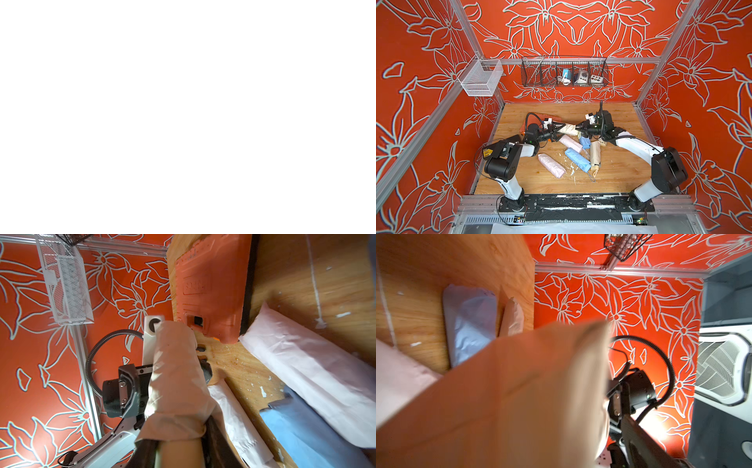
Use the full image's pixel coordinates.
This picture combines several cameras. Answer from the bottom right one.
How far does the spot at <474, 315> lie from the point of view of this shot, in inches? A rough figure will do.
7 inches
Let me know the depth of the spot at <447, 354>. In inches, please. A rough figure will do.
8 inches
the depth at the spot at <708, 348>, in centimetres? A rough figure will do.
171 centimetres
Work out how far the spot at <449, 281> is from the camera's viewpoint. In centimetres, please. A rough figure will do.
20 centimetres
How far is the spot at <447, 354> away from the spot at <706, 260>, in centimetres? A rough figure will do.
104 centimetres
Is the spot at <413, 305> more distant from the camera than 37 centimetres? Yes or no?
no
